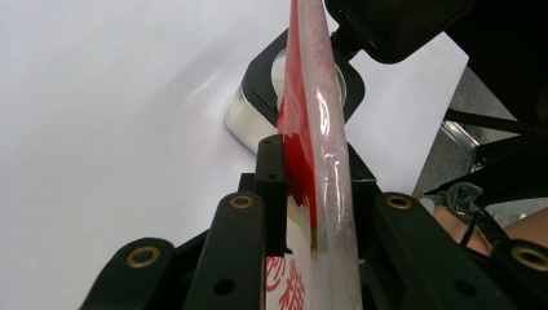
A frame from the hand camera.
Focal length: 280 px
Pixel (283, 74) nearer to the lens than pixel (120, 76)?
yes

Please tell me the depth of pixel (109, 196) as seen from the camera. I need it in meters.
0.204

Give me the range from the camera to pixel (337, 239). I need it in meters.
0.067

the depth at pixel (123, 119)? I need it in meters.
0.219

